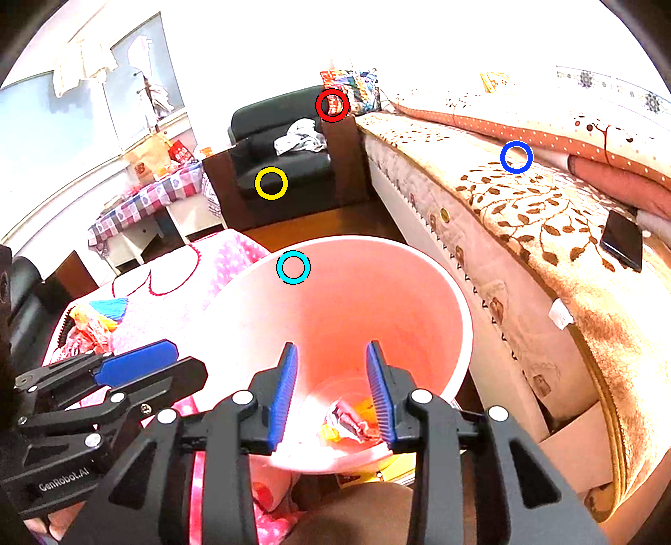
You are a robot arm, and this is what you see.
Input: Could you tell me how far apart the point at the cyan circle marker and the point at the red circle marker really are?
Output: approximately 1614 mm
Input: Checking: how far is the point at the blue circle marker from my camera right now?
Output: approximately 414 mm
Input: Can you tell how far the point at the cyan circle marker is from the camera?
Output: approximately 277 mm
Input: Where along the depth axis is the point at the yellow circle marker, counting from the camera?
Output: approximately 1328 mm
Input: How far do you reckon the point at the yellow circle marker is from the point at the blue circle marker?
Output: approximately 1213 mm
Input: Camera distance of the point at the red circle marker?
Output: approximately 1404 mm
